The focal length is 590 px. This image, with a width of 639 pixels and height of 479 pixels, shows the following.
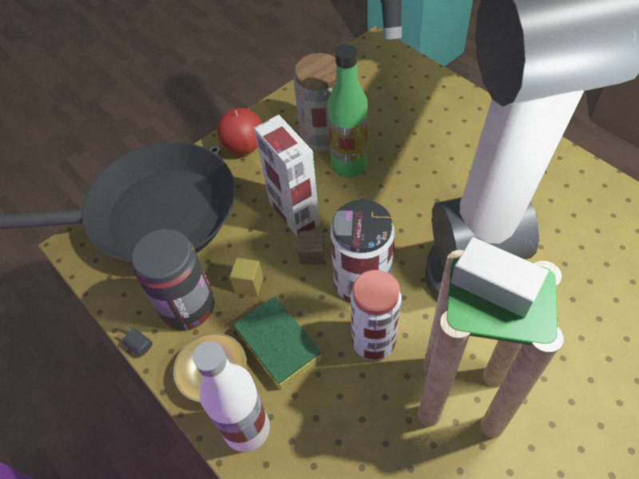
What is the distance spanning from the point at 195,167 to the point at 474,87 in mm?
527

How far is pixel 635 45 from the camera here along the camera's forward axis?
455 mm

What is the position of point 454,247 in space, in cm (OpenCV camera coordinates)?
(16.4, 0.9, 72.4)

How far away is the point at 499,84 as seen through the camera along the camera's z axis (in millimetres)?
498

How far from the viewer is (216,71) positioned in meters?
2.129

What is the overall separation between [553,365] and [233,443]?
42.6 cm

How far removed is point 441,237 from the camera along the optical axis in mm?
770

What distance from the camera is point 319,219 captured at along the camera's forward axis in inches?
36.27

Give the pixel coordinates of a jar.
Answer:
[375, 314]

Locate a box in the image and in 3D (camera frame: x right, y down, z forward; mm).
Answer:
(288, 174), at (-41, -88, 798)

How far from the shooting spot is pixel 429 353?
2.410ft

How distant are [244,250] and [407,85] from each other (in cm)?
45.2

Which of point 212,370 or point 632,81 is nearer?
point 212,370

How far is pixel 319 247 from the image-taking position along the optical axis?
866 millimetres

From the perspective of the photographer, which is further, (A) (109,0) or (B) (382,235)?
(A) (109,0)

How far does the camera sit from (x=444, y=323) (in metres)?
0.537

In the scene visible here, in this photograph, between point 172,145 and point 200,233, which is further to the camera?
point 172,145

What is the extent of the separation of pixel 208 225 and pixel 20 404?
2.894ft

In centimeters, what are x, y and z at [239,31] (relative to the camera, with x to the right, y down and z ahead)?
(-30.5, -79.1, 225.1)

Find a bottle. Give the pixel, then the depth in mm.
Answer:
[230, 398], 615 mm
